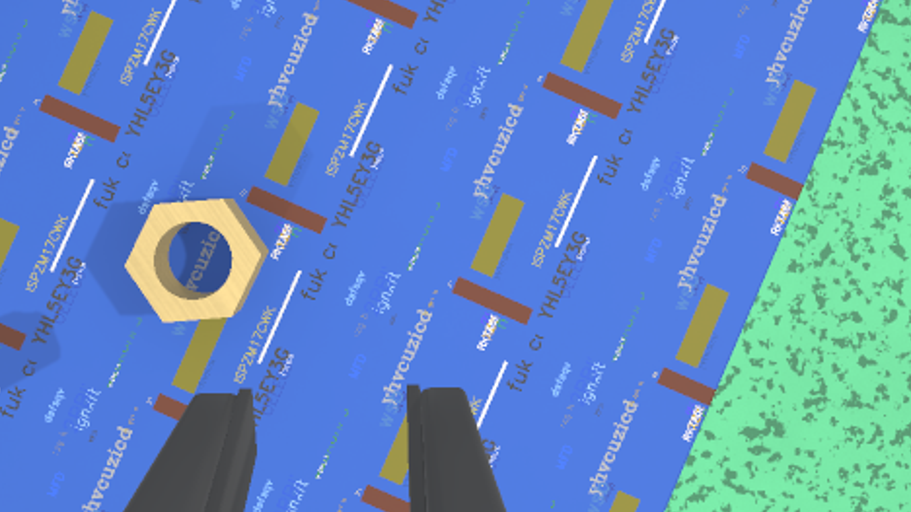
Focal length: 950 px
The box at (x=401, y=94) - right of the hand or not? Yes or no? Yes
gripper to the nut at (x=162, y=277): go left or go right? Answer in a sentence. Measured against the claw, the nut at (x=162, y=277) lies left.
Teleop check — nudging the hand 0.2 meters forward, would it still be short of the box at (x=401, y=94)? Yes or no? No
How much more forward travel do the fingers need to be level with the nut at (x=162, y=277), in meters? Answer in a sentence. Along the gripper's pointing direction, the nut at (x=162, y=277) lies ahead of the fingertips by 0.078 meters.
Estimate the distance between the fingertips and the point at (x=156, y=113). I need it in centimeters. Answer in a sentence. The separation between the fingertips and the point at (x=156, y=113) measures 11.1 centimeters.
